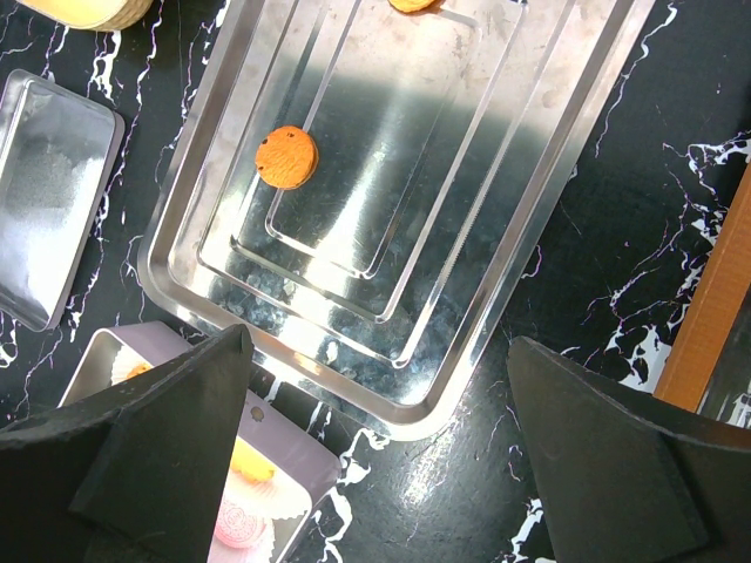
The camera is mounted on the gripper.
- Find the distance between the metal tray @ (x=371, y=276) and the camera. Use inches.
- 12.1 inches.
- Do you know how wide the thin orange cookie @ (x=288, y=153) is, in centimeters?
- 4.4 centimeters.
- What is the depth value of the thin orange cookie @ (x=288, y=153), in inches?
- 12.3 inches.
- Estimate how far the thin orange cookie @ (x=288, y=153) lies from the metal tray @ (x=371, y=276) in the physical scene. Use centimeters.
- 10.2 centimeters.
